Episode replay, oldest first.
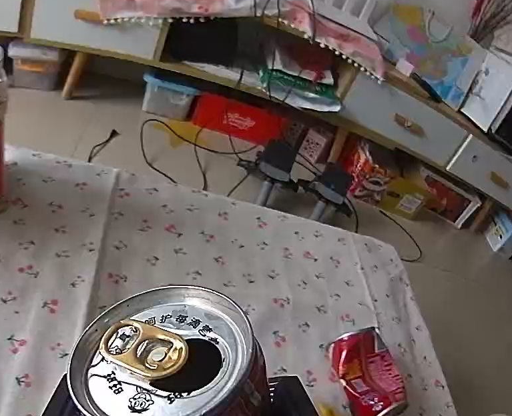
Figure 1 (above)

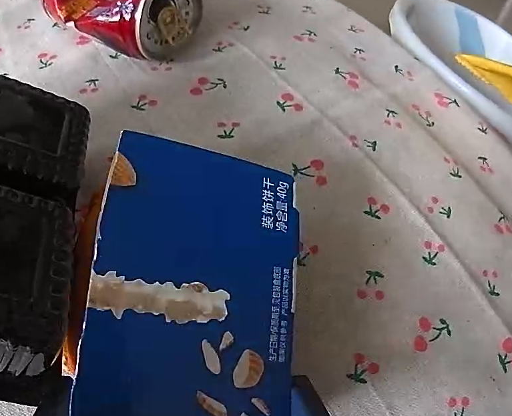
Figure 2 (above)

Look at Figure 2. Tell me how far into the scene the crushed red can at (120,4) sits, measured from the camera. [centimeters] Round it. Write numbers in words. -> eighteen centimetres
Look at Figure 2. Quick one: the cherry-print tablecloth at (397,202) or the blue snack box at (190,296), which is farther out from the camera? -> the cherry-print tablecloth
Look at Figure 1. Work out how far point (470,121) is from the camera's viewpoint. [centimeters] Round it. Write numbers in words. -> one hundred thirty-eight centimetres
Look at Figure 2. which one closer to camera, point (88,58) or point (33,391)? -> point (33,391)
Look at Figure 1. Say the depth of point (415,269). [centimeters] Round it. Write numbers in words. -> one hundred twenty-two centimetres
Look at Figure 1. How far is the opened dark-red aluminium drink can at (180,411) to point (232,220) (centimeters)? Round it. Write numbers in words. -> thirty-eight centimetres
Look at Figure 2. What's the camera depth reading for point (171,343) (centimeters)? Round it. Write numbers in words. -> ten centimetres
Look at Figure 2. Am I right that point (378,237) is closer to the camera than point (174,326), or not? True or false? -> false
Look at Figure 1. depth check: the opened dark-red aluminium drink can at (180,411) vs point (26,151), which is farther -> point (26,151)
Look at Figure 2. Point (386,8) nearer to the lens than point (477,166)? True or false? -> false
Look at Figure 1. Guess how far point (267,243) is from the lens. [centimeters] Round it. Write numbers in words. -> forty-five centimetres
